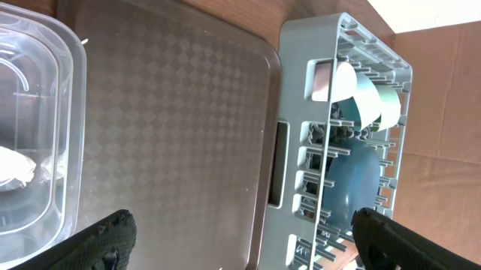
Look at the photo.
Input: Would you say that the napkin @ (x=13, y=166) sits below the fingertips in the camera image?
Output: no
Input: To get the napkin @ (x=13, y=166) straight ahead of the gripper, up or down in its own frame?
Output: down
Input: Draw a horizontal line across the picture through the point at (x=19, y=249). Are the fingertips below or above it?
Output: above
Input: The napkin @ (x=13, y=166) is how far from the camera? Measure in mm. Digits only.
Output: 182
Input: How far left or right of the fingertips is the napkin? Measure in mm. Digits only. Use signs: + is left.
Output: +171
